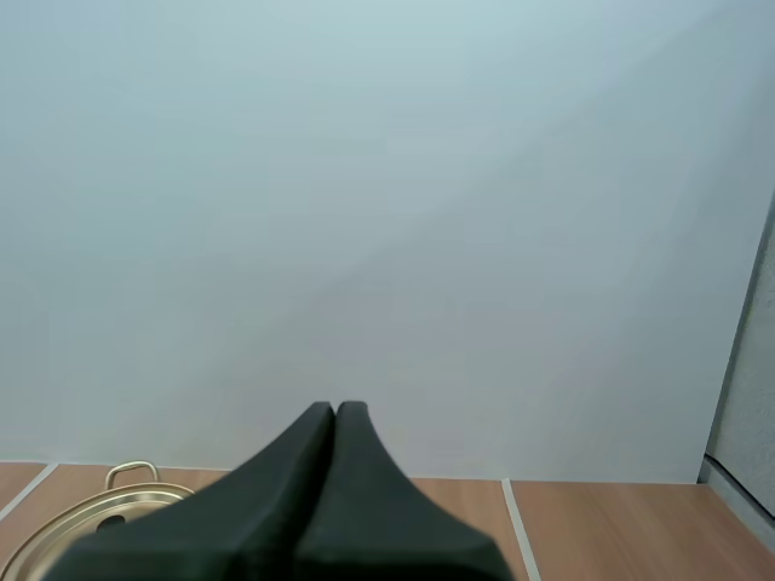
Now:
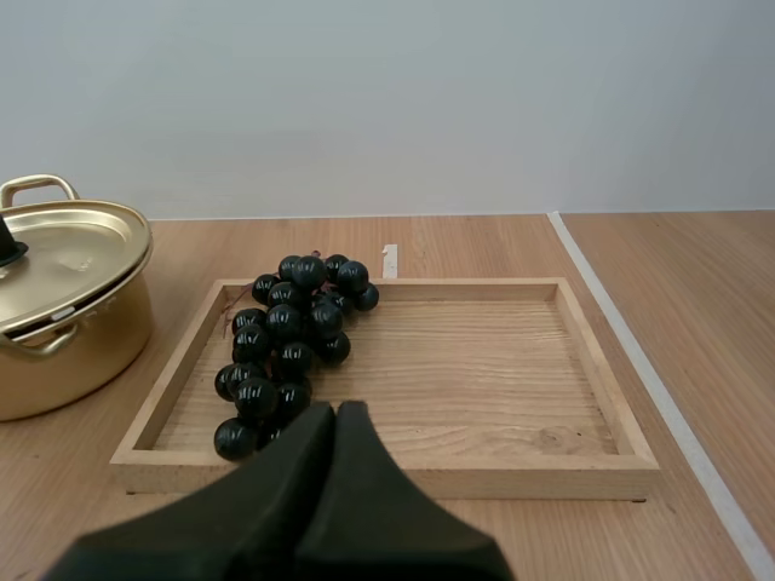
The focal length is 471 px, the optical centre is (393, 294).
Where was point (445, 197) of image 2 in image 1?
[422, 465]
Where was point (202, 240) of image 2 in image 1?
hidden
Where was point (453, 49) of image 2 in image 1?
[428, 373]
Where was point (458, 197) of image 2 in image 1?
[433, 465]
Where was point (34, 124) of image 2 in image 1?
[128, 401]
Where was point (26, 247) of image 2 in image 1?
hidden
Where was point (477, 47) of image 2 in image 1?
[445, 373]
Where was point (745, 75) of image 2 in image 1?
[629, 397]
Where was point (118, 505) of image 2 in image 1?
out of view
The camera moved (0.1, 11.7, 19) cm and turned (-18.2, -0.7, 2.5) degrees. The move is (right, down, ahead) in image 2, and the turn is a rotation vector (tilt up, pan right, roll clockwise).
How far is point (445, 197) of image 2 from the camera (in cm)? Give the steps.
Match in image 1: (422, 465)
Lens distortion: small
Corrected for the turn = (422, 465) rotated by (18.2, 0.7, -2.5) degrees = (430, 307)
Shift in y = 307 - 197 = 110 px
Pixels from centre = 307 - 294 = 13 px
Depth = (focal length * move down - pixels from centre * move ahead) / shift = (471 * 11.7 - 13 * 19) / 110 = (5510.7 - 247) / 110 = 5263.7 / 110 = 47.9 cm
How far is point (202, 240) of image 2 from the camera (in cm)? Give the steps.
Match in image 1: hidden, so can't triangulate
Depth by eye: about 45.6 cm
